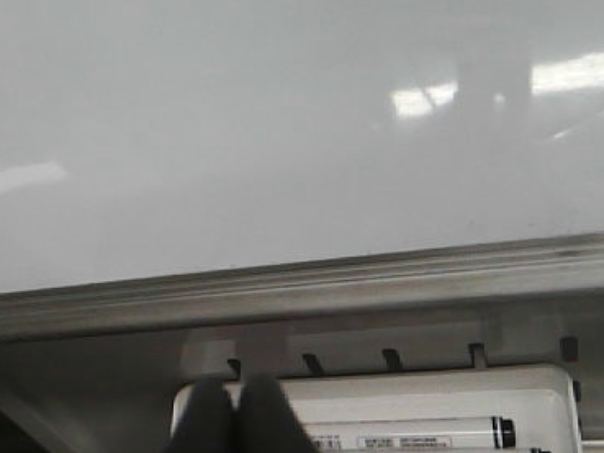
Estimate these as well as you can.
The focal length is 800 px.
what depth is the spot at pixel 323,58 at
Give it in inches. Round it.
It's roughly 10 in from the lens.

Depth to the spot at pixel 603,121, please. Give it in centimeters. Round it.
Depth: 25 cm.

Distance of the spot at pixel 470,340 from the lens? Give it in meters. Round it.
Maybe 0.38 m.

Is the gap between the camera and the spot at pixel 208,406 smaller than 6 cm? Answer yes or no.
no

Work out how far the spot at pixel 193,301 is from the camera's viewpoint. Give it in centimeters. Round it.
It's roughly 29 cm from the lens.

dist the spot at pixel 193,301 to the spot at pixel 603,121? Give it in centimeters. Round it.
About 15 cm.

